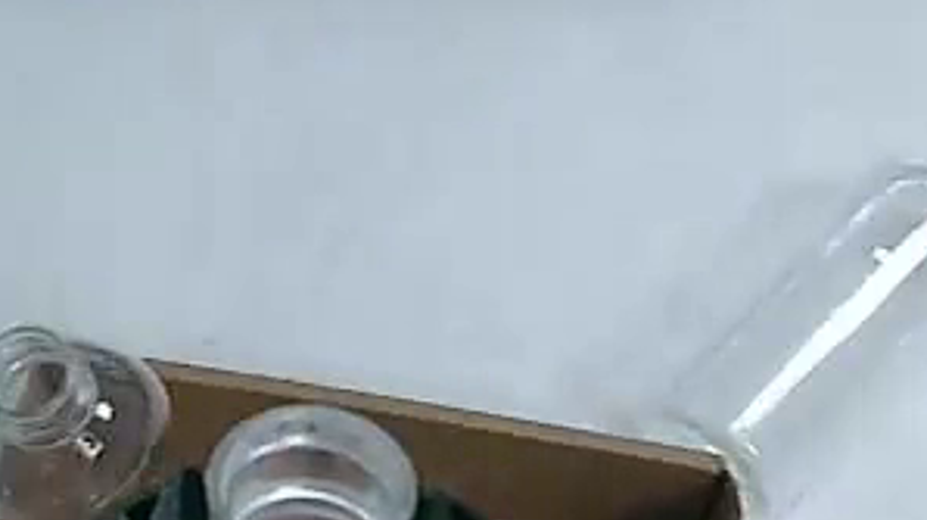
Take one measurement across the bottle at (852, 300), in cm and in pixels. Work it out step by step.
Physical size ≈ 3.8 cm
Opposite edges: (811, 259), (914, 363)
Apparent size = √((914 - 811)² + (363 - 259)²) = 146 px
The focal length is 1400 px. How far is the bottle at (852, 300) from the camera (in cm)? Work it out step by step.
Distance from the camera = focal length · physical size / apparent size = 1400 · 3.8 / 146 = 36.4 cm
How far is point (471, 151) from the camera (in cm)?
40.7
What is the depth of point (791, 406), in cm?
36.1
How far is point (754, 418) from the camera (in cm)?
36.0
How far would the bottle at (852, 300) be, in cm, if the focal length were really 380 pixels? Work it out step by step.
Distance from the camera = focal length · physical size / apparent size = 380 · 3.8 / 146 = 9.9 cm
